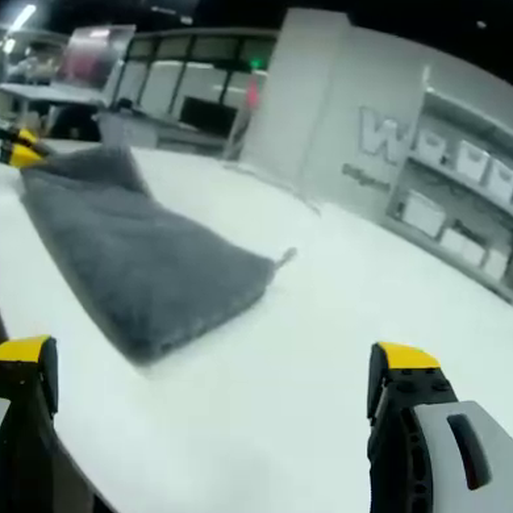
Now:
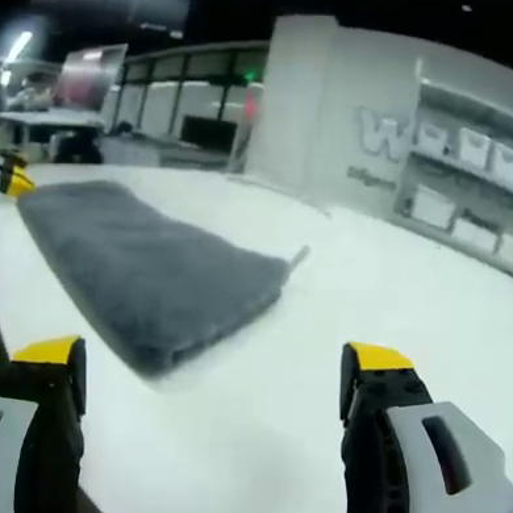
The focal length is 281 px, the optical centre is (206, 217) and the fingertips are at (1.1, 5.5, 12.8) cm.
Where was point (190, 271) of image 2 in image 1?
[182, 264]
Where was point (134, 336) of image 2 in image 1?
[128, 326]
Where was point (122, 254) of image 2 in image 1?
[118, 242]
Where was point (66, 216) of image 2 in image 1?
[64, 199]
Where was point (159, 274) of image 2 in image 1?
[153, 264]
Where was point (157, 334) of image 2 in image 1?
[148, 326]
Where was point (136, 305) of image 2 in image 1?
[129, 295]
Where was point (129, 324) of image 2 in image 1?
[125, 315]
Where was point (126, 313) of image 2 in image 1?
[121, 303]
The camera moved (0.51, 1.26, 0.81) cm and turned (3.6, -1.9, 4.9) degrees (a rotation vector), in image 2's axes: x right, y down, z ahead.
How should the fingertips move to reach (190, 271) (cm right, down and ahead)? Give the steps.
Same point in image 1: (182, 264)
Lens distortion: small
Without the rotation = (182, 264) rotated by (-3.6, 1.9, -4.9) degrees = (196, 284)
Shift in y = 284 − 271 = 13 px
Pixels from centre = 284 − 217 = 67 px
Depth = (focal length × move down − pixels from centre × move ahead) ÷ shift = (281 × 1.26 − 67 × 0.81) ÷ 13 = (354.06 − 54.27) ÷ 13 = 299.79 ÷ 13 = 23.1 cm
Right of the camera ≈ -1.3 cm
Down from the camera ≈ 4.6 cm
Offset = (right, down, depth) − fingertips = (-1.3, 4.6, 23.1) − (1.1, 5.5, 12.8) = (-2.4, -0.9, 10.3) cm
Between the fingers? no
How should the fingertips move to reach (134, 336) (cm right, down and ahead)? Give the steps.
Same point in image 1: (128, 326)
Lens distortion: large, but it mostly cancels out here
Without the rotation = (128, 326) rotated by (-3.6, 1.9, -4.9) degrees = (146, 352)
Shift in y = 352 − 336 = 16 px
Pixels from centre = 352 − 217 = 135 px
Depth = (focal length × move down − pixels from centre × move ahead) ÷ shift = (281 × 1.26 − 135 × 0.81) ÷ 16 = (354.06 − 109.35) ÷ 16 = 244.71 ÷ 16 = 15.3 cm
Right of the camera ≈ -4.3 cm
Down from the camera ≈ 7.1 cm
Offset = (right, down, depth) − fingertips = (-4.3, 7.1, 15.3) − (1.1, 5.5, 12.8) = (-5.4, 1.6, 2.5) cm
Between the fingers? no
